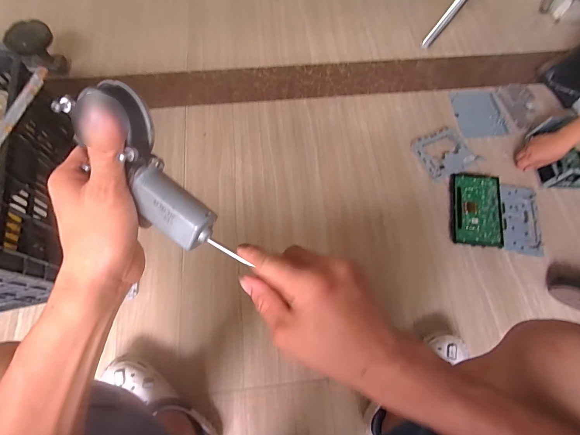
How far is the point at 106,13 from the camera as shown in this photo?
1100 mm

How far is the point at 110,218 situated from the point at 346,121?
2.704 ft

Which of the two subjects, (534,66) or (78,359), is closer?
(78,359)

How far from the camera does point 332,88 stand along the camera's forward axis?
38.62 inches

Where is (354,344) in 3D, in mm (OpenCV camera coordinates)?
(45, 89, 216)

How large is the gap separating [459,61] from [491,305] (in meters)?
0.81

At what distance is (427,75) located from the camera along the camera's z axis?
99.5 cm

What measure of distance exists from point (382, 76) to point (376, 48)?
125 mm

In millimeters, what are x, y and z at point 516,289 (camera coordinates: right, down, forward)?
(549, 175, 748)

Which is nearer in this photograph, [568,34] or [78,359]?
[78,359]

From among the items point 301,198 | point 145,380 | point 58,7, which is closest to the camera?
point 145,380

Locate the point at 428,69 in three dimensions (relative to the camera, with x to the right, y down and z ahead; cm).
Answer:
(45.0, -48.3, 100.5)

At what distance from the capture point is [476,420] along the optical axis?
205mm

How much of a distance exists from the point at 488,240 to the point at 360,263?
31.5 centimetres

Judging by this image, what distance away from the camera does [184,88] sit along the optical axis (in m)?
0.97

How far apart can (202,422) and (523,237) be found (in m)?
0.85

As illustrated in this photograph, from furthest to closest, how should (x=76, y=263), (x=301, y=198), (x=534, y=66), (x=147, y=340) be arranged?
(x=534, y=66) → (x=301, y=198) → (x=147, y=340) → (x=76, y=263)

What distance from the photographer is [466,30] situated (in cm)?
107.2

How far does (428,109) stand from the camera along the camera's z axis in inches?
37.01

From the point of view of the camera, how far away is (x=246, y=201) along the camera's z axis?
2.773 feet

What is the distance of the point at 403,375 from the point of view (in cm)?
21.6

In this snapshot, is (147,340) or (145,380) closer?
(145,380)

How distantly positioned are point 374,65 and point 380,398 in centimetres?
103.1
